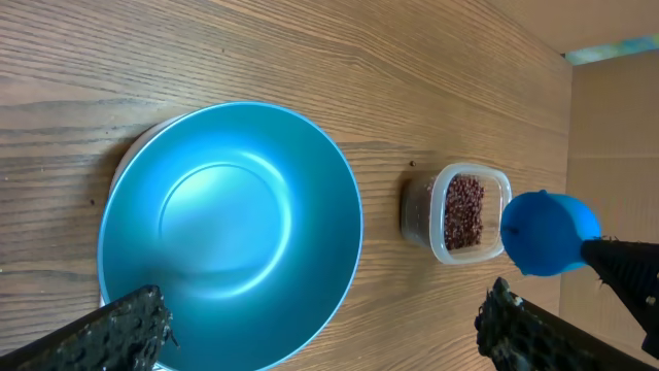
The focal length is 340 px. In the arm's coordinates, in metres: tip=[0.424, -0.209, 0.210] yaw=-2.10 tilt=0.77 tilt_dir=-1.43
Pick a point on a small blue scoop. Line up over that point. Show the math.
Small blue scoop: at (550, 223)
Spot straight below the gripper: (175, 229)
Error right in the image: about 0.314 m
Error up in the image: about -0.002 m
Image right, in the arm's axes = (cos(yaw), sin(yaw)) = (cos(-2.10), sin(-2.10)) = (-0.505, -0.863)
Image up, in the arm's axes = (-sin(yaw), cos(yaw)) = (0.863, -0.505)
Move = error right * image right + error up * image up = 0.314 * (-0.505, -0.863) + (-0.002) * (0.863, -0.505) = (-0.160, -0.270) m
New position = tip + move = (0.424, -0.209) + (-0.160, -0.270) = (0.264, -0.479) m
Distance to move = sqrt((-0.160)^2 + (-0.270)^2) = 0.314 m
Lined up before the move (within 0.02 m)? 0.314 >= 0.02, so no
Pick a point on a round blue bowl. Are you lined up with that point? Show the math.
Round blue bowl: at (232, 227)
Spot straight below the gripper: (175, 229)
Error right in the image: about 0.041 m
Error up in the image: about -0.001 m
Image right, in the arm's axes = (cos(yaw), sin(yaw)) = (cos(-2.10), sin(-2.10)) = (-0.505, -0.863)
Image up, in the arm's axes = (-sin(yaw), cos(yaw)) = (0.863, -0.505)
Move = error right * image right + error up * image up = 0.041 * (-0.505, -0.863) + (-0.001) * (0.863, -0.505) = (-0.022, -0.035) m
New position = tip + move = (0.424, -0.209) + (-0.022, -0.035) = (0.402, -0.244) m
Distance to move = sqrt((-0.022)^2 + (-0.035)^2) = 0.041 m
Lined up (within 0.02 m)? 0.041 >= 0.02, so no
